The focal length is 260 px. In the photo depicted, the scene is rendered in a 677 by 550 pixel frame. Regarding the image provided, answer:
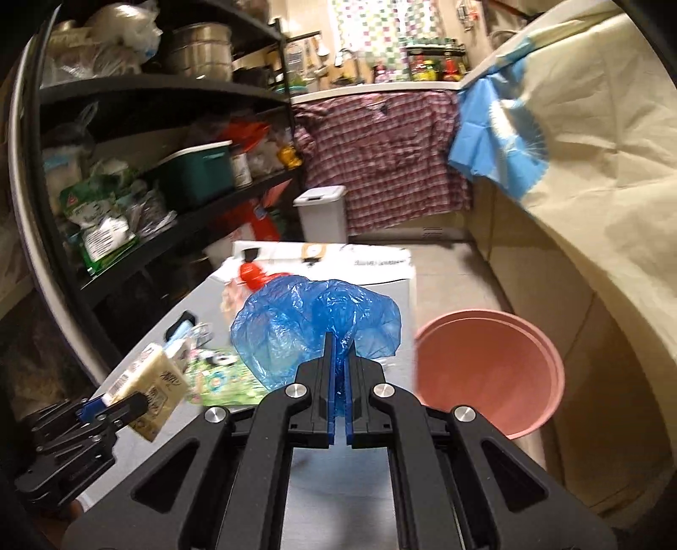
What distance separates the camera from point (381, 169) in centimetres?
114.1

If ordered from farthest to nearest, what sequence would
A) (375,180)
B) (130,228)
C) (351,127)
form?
1. (375,180)
2. (351,127)
3. (130,228)

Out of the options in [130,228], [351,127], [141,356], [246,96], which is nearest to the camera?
[141,356]

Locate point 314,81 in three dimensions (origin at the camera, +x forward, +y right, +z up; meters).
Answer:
(1.413, -0.162, 1.350)

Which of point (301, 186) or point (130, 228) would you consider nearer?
point (130, 228)

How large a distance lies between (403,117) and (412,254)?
0.66m

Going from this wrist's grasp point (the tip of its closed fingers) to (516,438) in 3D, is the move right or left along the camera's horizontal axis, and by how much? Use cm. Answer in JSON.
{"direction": "right", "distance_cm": 20.0}

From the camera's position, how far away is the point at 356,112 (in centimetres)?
102.1

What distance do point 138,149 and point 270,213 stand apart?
2.105 ft

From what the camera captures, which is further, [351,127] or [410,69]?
[410,69]

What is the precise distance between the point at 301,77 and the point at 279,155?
80.4 cm

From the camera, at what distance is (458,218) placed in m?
1.20

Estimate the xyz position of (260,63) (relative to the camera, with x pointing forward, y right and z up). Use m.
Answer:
(1.283, -0.537, 1.479)

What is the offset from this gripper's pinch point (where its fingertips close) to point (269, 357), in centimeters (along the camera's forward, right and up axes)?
(0.7, -3.9, -0.8)

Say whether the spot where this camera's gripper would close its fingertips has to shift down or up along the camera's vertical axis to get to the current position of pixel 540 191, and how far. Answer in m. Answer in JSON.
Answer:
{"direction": "up", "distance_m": 0.194}

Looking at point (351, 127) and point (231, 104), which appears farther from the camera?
point (351, 127)

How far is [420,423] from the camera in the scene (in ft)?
0.21

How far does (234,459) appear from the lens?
5.9cm

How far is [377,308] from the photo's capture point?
4.66 inches

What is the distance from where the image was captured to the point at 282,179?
40.09 inches

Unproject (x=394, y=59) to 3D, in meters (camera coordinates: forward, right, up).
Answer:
(1.284, 0.383, 1.490)

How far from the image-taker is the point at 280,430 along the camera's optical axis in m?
0.06

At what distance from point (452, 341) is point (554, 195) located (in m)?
0.32

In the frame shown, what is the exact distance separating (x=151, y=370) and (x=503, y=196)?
0.91 m

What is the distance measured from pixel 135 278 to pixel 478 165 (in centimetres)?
104.7

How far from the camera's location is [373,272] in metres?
0.49

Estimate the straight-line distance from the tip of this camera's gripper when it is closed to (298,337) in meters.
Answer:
0.02
